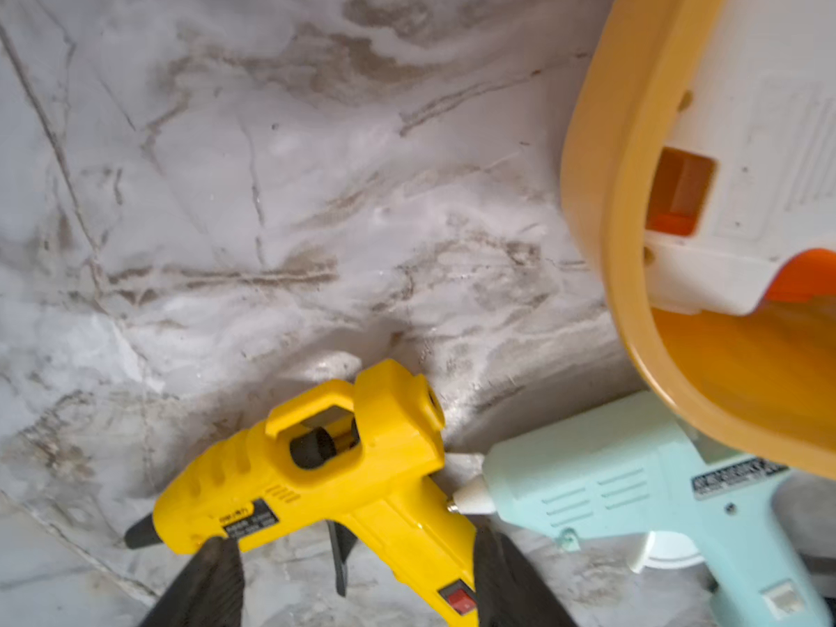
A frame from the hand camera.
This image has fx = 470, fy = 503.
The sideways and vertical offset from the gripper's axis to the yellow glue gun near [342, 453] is 6 mm left and 23 mm down.
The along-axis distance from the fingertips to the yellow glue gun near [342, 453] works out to 51 mm.
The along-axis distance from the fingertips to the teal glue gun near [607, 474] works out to 39 mm.
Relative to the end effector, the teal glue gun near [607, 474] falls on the right.
